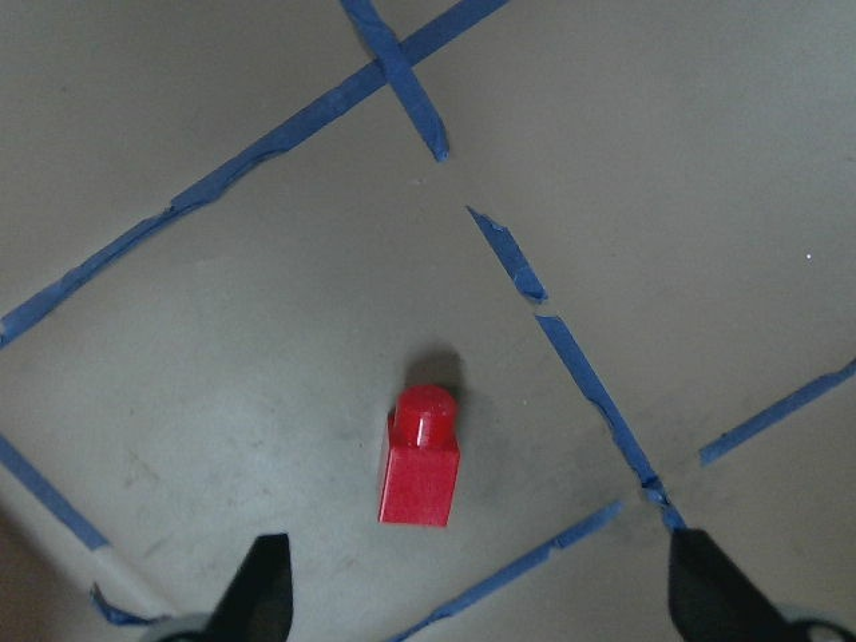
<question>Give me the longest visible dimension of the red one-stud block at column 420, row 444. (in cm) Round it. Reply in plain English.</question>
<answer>6 cm or so.</answer>
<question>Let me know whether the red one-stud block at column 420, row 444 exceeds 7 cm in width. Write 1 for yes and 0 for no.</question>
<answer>0</answer>
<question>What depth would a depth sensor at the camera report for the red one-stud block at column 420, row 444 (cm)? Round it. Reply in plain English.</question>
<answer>Close to 26 cm.</answer>
